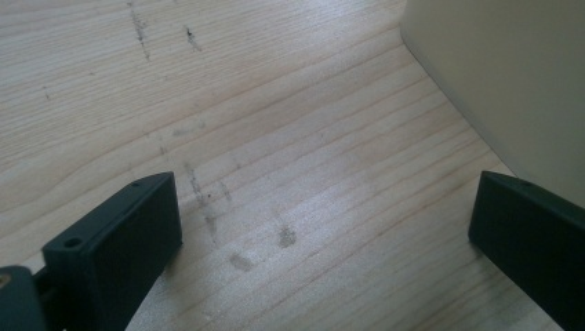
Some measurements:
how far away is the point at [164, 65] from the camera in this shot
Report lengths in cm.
14.3 centimeters.
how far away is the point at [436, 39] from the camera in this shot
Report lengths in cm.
13.2 centimeters.
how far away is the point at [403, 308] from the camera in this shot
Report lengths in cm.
10.1 centimeters.
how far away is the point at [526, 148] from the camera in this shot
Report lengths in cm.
11.1 centimeters.
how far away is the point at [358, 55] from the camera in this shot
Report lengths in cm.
14.8 centimeters.
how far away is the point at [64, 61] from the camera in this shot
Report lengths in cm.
14.2 centimeters.
